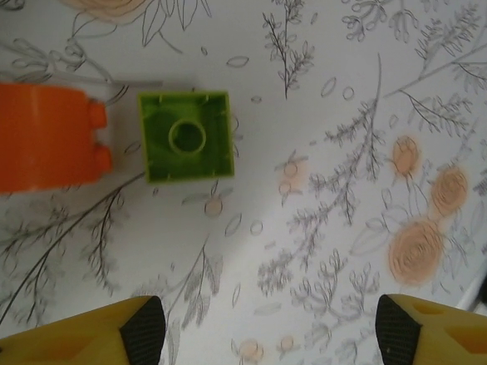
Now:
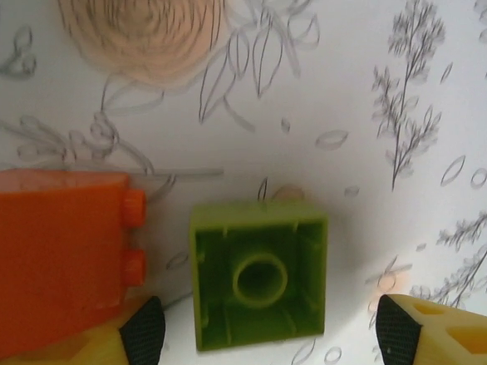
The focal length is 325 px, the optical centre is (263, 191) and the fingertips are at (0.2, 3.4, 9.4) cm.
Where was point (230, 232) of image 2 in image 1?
[164, 100]
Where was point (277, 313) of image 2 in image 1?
[203, 166]
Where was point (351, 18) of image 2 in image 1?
out of view
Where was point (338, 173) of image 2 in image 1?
[245, 86]
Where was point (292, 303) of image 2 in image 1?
[214, 162]
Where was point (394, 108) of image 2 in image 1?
[279, 41]
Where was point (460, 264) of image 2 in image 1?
[344, 158]
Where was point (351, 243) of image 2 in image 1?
[259, 138]
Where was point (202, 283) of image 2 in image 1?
[147, 136]
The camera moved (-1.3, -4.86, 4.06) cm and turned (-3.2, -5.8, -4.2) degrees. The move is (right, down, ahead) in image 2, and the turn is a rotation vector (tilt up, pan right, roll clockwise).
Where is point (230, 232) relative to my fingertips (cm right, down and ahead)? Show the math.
Same point in image 1: (164, 100)
Lens distortion: small
With the camera's turn undone = (164, 100) rotated by (3.2, 5.8, 4.2) degrees = (205, 77)
Shift in y = 77 - 232 = -155 px
Pixels from centre = 77 - 191 = -114 px
Depth = (focal length * move down - pixels from centre * move ahead) / shift = (325 * (-4.86) - (-114) * 4.06) / (-155) = (-1579.5 - (-462.84)) / (-155) = -1116.66 / (-155) = 7.2 cm
Right of the camera = (x - centre x) * depth / focal length = (230 - 263) * 7.2 / 325 = -0.7 cm
Down from the camera = (y - centre y) * depth / focal length = (232 - 191) * 7.2 / 325 = 0.9 cm
From the fingertips = (right, down, depth) - fingertips = (-0.7, 0.9, 7.2) - (0.2, 3.4, 9.4) = (-0.9, -2.5, -2.2) cm
Between the fingers? no
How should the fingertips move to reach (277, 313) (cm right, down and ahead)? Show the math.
Same point in image 1: (203, 166)
Lens distortion: small
With the camera's turn undone = (203, 166) rotated by (3.2, 5.8, 4.2) degrees = (239, 145)
Shift in y = 145 - 313 = -168 px
Pixels from centre = 145 - 191 = -46 px
Depth = (focal length * move down - pixels from centre * move ahead) / shift = (325 * (-4.86) - (-46) * 4.06) / (-168) = (-1579.5 - (-186.76)) / (-168) = -1392.74 / (-168) = 8.3 cm
Right of the camera = (x - centre x) * depth / focal length = (277 - 263) * 8.3 / 325 = 0.4 cm
Down from the camera = (y - centre y) * depth / focal length = (313 - 191) * 8.3 / 325 = 3.1 cm
From the fingertips = (right, down, depth) - fingertips = (0.4, 3.1, 8.3) - (0.2, 3.4, 9.4) = (0.2, -0.3, -1.1) cm
Between the fingers? yes
